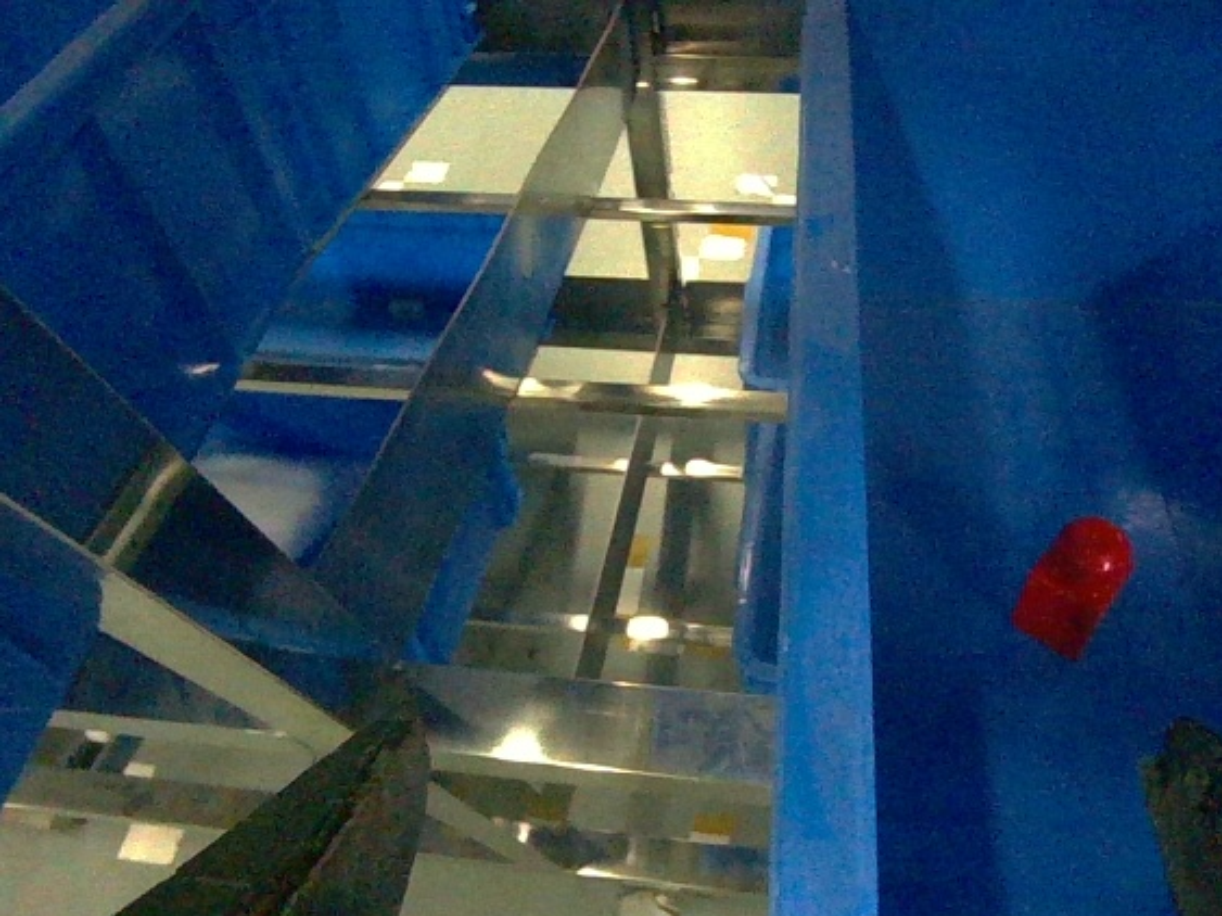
the small bright red block at (1082, 574) measured width - 30 mm.
farther target (the small bright red block at (1082, 574), the blue crate at (185, 150)) - The blue crate.
